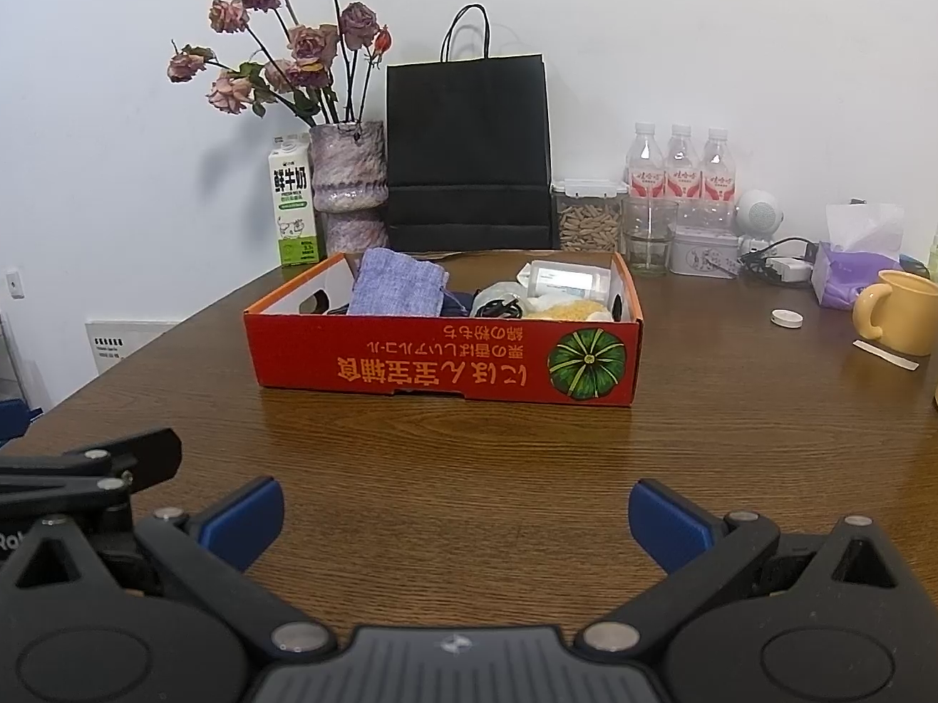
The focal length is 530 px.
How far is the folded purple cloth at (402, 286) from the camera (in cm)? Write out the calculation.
Physical size ≈ 8.6 cm
Edge pixels: (356, 280), (444, 293)
Apparent size = √((444 - 356)² + (293 - 280)²) = 89 px
Depth = focal length · physical size / apparent size = 530 · 8.6 / 89 = 51.2 cm
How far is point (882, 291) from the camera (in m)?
0.454
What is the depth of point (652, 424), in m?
0.378
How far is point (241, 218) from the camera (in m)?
1.018
